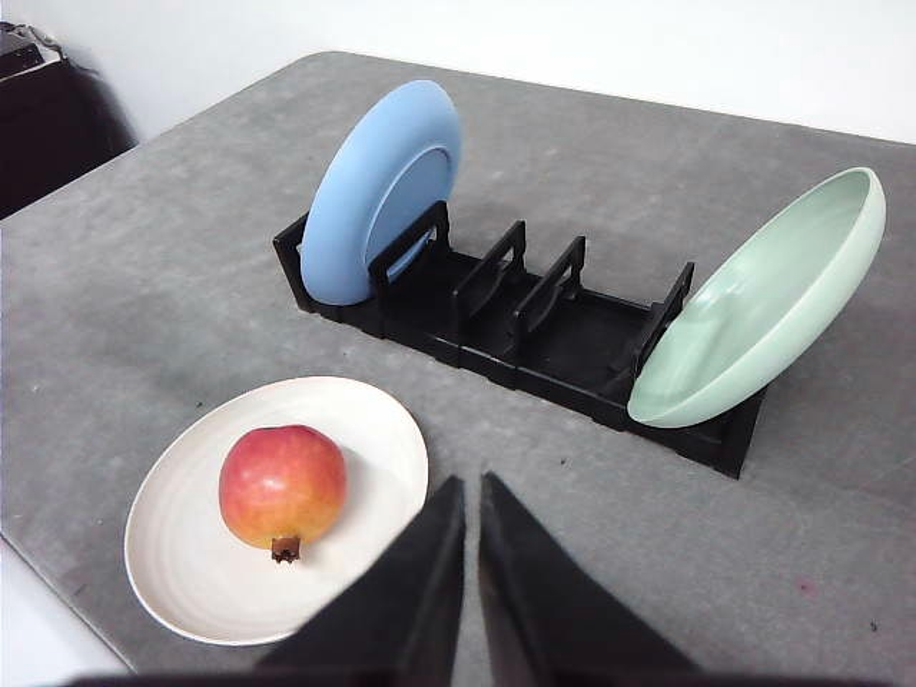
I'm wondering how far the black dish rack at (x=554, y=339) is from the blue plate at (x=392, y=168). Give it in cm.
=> About 18.6 centimetres.
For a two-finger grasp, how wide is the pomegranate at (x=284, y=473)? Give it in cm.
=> It's about 7.8 centimetres across.
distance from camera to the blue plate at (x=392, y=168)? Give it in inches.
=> Its depth is about 18.3 inches.
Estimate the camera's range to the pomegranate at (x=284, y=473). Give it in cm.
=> About 39.0 centimetres from the camera.
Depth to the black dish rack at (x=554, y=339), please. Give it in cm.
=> It's about 52.7 centimetres away.
